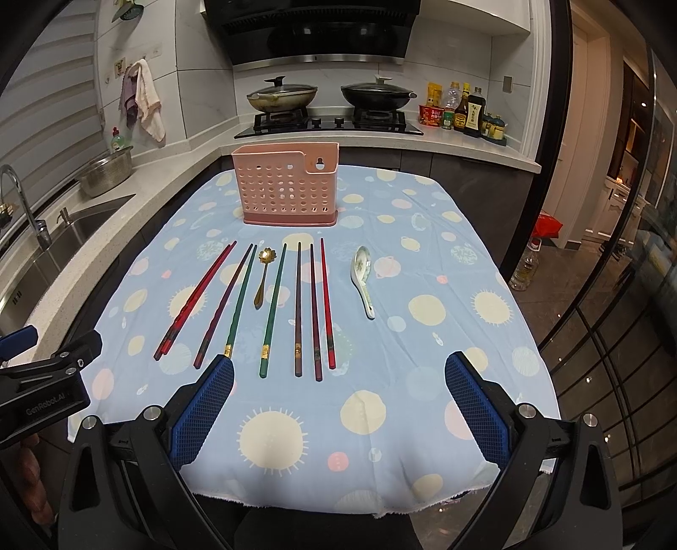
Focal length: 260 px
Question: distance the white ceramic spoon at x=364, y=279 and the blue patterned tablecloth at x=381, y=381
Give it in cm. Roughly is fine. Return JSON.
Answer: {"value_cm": 16}

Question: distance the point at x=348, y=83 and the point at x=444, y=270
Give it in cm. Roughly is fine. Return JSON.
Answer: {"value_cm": 127}

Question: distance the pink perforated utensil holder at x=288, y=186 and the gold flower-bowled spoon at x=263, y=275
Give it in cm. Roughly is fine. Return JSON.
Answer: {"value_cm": 16}

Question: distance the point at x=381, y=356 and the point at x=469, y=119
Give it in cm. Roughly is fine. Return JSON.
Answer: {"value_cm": 126}

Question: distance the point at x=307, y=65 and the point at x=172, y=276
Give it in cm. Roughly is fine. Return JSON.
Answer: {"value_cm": 132}

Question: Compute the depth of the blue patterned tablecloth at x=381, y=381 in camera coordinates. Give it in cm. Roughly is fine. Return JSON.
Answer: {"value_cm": 26}

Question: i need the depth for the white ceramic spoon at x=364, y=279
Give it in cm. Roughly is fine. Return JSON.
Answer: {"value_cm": 37}

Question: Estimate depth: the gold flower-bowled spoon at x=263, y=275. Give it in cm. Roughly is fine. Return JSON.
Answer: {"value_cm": 38}

